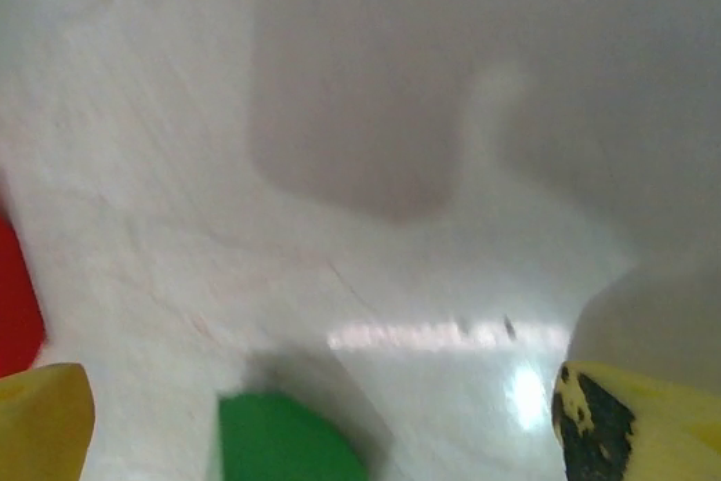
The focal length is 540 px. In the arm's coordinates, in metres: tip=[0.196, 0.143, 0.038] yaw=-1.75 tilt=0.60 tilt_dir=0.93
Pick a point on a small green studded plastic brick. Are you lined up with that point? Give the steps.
Small green studded plastic brick: at (283, 463)
Spot straight below the gripper: (388, 327)
Offset right in the image: about -0.017 m
Offset up in the image: about -0.030 m
Image right, in the arm's axes = (cos(yaw), sin(yaw)) = (cos(-1.75), sin(-1.75)) = (-0.178, -0.984)
Image up, in the arm's axes = (-sin(yaw), cos(yaw)) = (0.984, -0.178)
Move = offset right * image right + offset up * image up = -0.017 * (-0.178, -0.984) + (-0.030) * (0.984, -0.178) = (-0.026, 0.022) m
Goal = tip + move = (0.196, 0.143) + (-0.026, 0.022) = (0.170, 0.165) m
Length of the move = sqrt((-0.026)^2 + 0.022^2) = 0.034 m
Lined up (within 0.02 m)? 0.034 >= 0.02, so no
